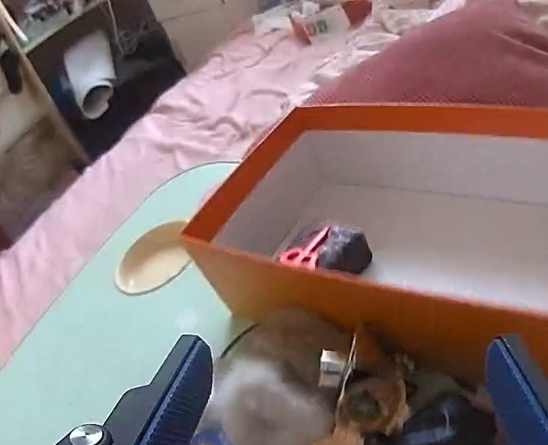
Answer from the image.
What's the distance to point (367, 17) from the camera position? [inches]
41.9
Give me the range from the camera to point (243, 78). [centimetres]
113.1
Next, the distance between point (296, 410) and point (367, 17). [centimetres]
108.6
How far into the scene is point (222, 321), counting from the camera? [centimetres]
28.5
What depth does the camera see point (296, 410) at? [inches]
6.9
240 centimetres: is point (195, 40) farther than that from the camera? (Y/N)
N
